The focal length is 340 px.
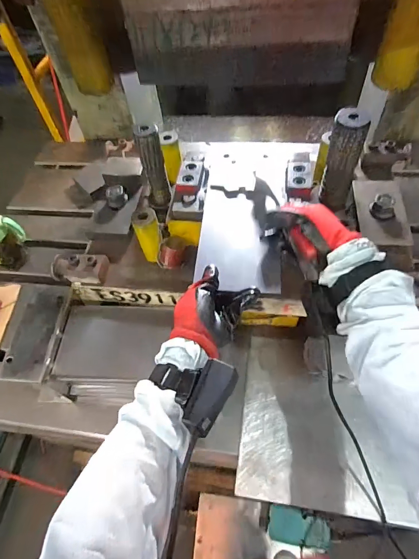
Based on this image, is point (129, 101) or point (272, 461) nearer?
point (272, 461)

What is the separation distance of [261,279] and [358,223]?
0.804 ft

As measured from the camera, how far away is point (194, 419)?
0.32m

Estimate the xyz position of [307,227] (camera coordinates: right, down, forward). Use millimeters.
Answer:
(116, -61, 407)

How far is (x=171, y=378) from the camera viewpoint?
0.36 meters

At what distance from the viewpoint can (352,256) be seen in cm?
37.2

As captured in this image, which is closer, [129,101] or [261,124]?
[129,101]

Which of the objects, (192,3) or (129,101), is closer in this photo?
(192,3)

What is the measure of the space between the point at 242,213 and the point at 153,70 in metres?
0.23

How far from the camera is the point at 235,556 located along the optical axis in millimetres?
1109

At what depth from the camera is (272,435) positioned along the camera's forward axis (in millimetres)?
559

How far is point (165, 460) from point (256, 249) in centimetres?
29.7

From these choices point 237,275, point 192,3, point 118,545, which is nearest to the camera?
point 118,545

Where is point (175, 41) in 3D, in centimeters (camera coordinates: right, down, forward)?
(-3.5, -24.3, 35.2)

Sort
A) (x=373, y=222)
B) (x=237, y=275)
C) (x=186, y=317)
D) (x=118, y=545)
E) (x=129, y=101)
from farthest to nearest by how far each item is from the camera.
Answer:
(x=129, y=101)
(x=373, y=222)
(x=237, y=275)
(x=186, y=317)
(x=118, y=545)

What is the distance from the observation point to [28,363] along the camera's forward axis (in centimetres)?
52.8

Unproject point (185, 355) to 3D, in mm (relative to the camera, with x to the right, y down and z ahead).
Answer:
(-26, 82, 373)

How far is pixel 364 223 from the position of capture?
23.56 inches

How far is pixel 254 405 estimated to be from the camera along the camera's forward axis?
1.928 ft

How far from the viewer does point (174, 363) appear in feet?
1.22

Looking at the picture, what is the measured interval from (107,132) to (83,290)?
2.002ft

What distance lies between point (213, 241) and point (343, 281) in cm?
20.0

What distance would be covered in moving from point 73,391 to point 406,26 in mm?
650
